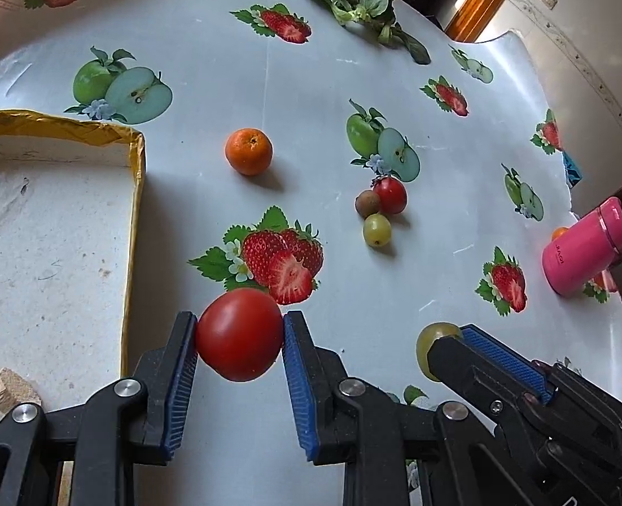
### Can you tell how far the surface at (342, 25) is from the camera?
38.0 centimetres.

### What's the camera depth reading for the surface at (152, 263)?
20.4 centimetres.

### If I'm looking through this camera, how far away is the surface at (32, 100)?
20.1 centimetres.

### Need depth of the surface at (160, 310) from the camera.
19.5 centimetres.

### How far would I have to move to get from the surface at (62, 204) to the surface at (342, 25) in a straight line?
38.9 centimetres.

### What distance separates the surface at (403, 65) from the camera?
40.9 centimetres.

